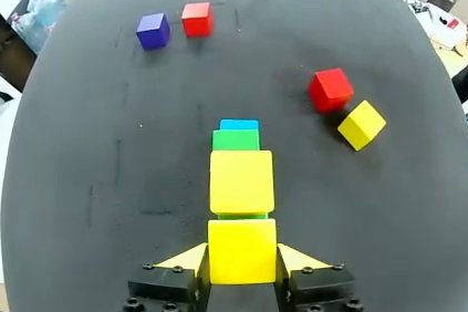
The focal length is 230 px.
[request] How far should the jaws open to grab the yellow cube @ (242,245)? Round it.
[reply] Somewhere near 0.03 m.
[request] How far away from the viewer does the yellow cube @ (242,245) sit? Round it.
[reply] Depth: 0.10 m.
[request] Would you say the purple cube @ (154,29) or the green cube @ (225,139) is farther from the camera?
[reply] The purple cube.
[request] Tell me the distance between the camera and the red cube @ (198,20). Round it.
[reply] It's roughly 0.23 m from the lens.
[request] What is the true 3D distance from the red cube @ (198,20) to the green cube @ (225,139)? Round it.
[reply] I get 0.17 m.
